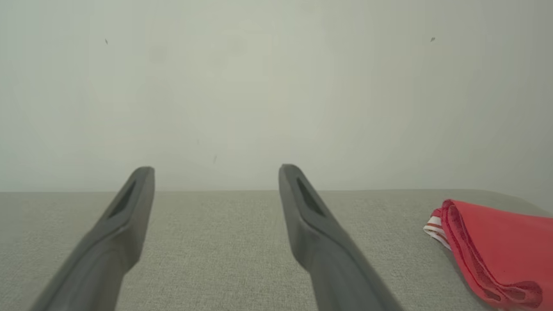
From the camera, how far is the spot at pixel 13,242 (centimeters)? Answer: 33.9
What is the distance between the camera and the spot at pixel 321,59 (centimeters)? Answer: 56.0
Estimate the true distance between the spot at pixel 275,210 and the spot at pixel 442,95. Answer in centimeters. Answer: 36.0
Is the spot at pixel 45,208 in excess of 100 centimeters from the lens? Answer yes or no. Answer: no
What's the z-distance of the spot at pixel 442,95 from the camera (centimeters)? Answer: 57.3
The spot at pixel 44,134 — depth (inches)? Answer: 24.2
